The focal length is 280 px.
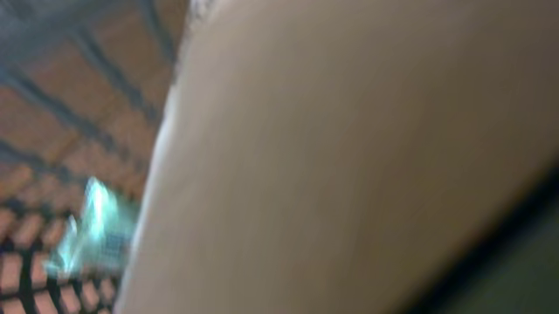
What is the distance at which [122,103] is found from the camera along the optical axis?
192 mm

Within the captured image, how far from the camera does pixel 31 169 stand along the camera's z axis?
0.599ft

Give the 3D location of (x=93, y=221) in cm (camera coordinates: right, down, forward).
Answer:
(-15.4, 5.2, 23.0)

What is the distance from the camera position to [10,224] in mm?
199

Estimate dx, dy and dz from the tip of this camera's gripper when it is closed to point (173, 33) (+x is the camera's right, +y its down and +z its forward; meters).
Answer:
(-0.067, -0.112, 0.082)

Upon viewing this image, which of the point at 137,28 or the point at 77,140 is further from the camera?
the point at 77,140

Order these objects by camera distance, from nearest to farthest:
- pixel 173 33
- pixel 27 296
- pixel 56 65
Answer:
1. pixel 56 65
2. pixel 173 33
3. pixel 27 296

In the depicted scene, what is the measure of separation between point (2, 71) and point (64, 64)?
0.024 meters

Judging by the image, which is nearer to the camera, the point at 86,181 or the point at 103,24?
the point at 103,24

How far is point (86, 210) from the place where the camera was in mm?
236

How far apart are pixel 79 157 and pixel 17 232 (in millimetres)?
74

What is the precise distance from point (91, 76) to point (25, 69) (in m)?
0.029

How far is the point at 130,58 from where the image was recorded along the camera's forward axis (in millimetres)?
171

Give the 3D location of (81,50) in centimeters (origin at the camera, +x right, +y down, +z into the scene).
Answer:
(-10.6, -5.7, 14.8)

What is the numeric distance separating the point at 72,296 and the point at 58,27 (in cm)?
22.4

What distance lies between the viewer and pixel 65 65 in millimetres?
149

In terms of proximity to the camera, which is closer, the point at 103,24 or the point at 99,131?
the point at 103,24

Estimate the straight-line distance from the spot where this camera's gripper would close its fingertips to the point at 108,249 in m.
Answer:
0.210

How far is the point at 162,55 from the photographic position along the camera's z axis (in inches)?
7.26

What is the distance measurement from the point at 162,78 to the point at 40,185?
11.4 centimetres

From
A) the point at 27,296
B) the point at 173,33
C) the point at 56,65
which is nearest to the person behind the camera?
the point at 56,65

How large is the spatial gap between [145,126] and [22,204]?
98 millimetres

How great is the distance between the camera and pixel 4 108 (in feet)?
0.477

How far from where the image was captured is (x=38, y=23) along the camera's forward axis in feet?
0.421

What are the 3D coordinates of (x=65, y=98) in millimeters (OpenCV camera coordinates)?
(-125, -34, 163)

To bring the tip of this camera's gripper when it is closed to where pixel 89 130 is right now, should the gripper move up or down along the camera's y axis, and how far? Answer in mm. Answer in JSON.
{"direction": "up", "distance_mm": 52}
